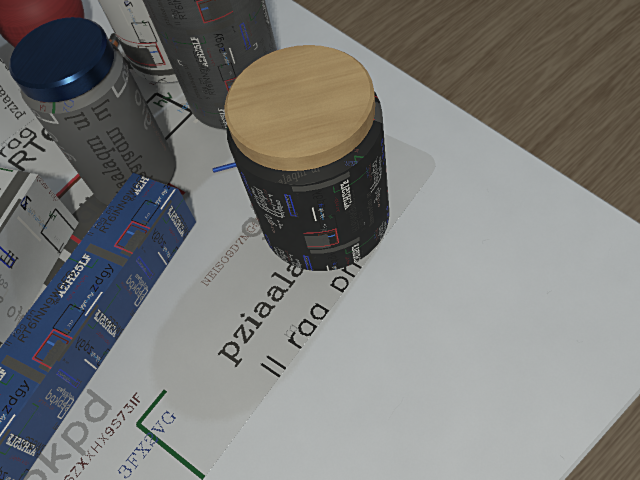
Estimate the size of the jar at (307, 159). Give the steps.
Physical size: about 14.0 cm
Endpoints: (298, 46), (317, 270)
Size in the image = sqrt((317 - 298)^2 + (270 - 46)^2) = 225 px
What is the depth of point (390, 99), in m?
0.498
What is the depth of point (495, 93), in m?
1.616
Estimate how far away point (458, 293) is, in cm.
40.5
